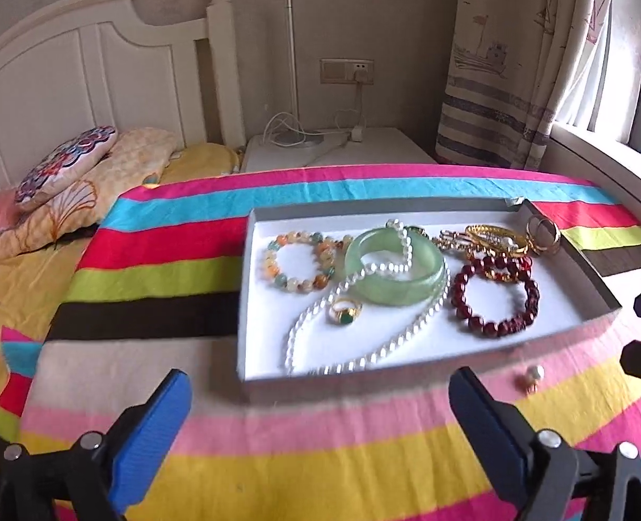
What's the depth of point (232, 453) in this frame?

The depth at point (232, 453) is 0.148 m.

What depth would a depth sensor at the camera report for point (211, 390)?

The picture puts point (211, 390) at a depth of 0.179 m.

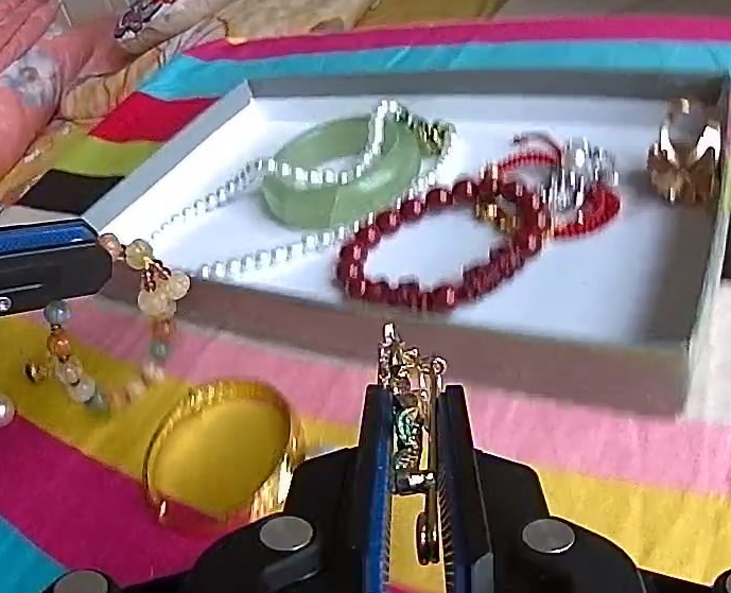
What's the depth of point (307, 189) in this frame?

The depth at point (307, 189) is 0.293 m.

What depth would a depth sensor at the camera report for point (420, 284)?

The picture puts point (420, 284) at a depth of 0.251 m.

